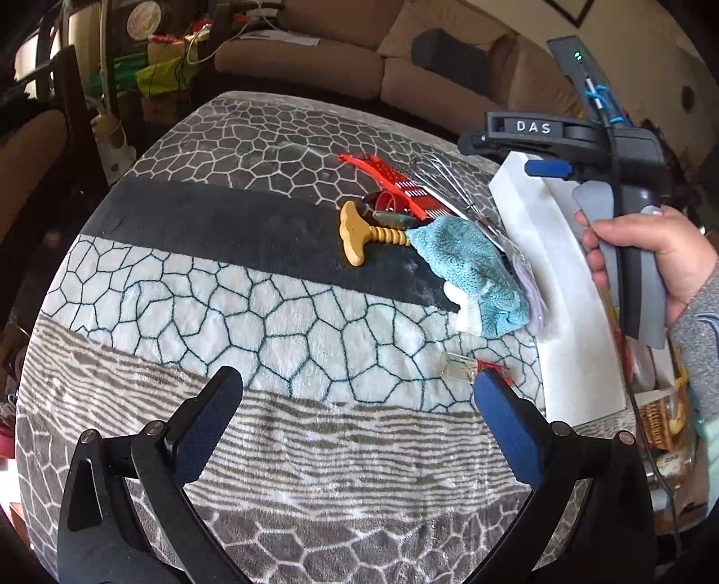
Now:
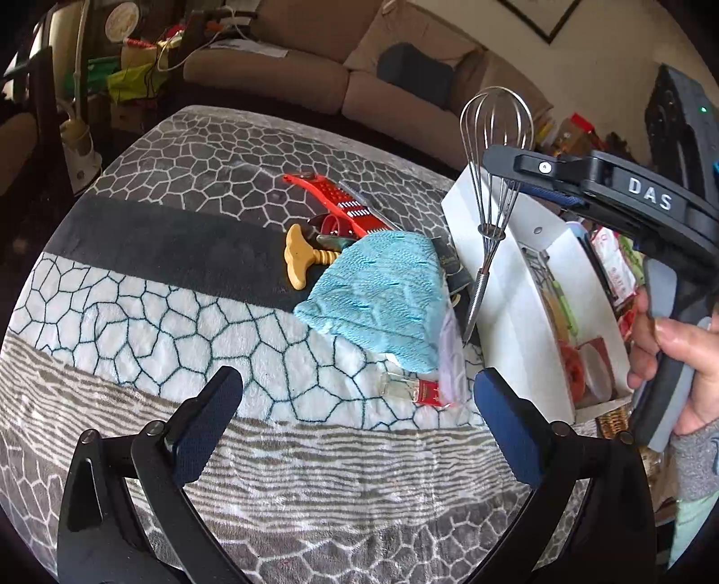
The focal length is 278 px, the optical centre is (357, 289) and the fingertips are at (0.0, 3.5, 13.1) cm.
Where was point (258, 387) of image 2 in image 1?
[315, 365]
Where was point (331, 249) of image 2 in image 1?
[387, 225]
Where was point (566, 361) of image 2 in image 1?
[619, 347]
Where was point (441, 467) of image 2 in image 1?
[495, 452]
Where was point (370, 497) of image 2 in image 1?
[425, 483]
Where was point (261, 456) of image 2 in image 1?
[316, 439]
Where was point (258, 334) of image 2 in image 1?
[315, 311]
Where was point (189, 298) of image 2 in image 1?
[241, 274]
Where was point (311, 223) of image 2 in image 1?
[365, 200]
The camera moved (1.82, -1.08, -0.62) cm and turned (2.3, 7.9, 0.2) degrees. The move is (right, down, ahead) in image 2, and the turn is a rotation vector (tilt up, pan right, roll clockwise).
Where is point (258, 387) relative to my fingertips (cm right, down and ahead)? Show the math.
In image 1: (315, 365)
Lens distortion: too large to triangulate
Depth by eye ≈ 18.7 cm
Right of the camera ≈ -7.3 cm
Down from the camera ≈ 7.2 cm
Offset = (right, down, depth) − fingertips = (-7.3, 7.2, 18.7) − (0.0, 3.5, 13.1) = (-7.3, 3.7, 5.6) cm
Between the fingers? no
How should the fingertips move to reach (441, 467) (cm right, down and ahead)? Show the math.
In image 1: (495, 452)
Lens distortion: too large to triangulate
Depth by eye ≈ 20.2 cm
Right of the camera ≈ 7.5 cm
Down from the camera ≈ 15.8 cm
Offset = (right, down, depth) − fingertips = (7.5, 15.8, 20.2) − (0.0, 3.5, 13.1) = (7.5, 12.3, 7.1) cm
Between the fingers? no
